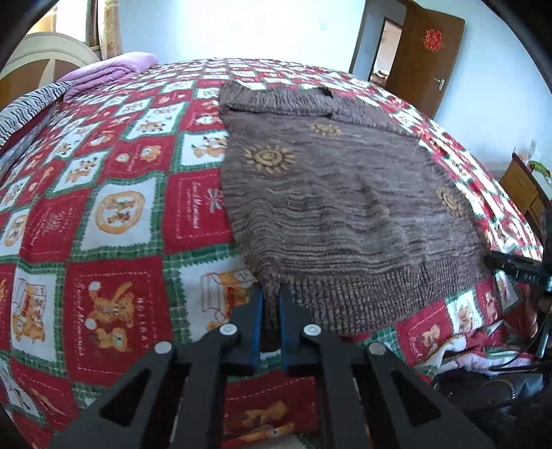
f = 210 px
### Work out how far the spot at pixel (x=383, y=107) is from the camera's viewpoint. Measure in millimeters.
That's 531 millimeters.

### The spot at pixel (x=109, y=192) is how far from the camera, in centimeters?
I'd estimate 16.5 centimeters.

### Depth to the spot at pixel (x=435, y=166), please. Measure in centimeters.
28.5 centimeters.

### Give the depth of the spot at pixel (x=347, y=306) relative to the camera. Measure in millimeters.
The spot at pixel (x=347, y=306) sits about 131 millimeters away.

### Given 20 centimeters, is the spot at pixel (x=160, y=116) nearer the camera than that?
Nope

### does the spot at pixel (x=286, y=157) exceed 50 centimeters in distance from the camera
Nope

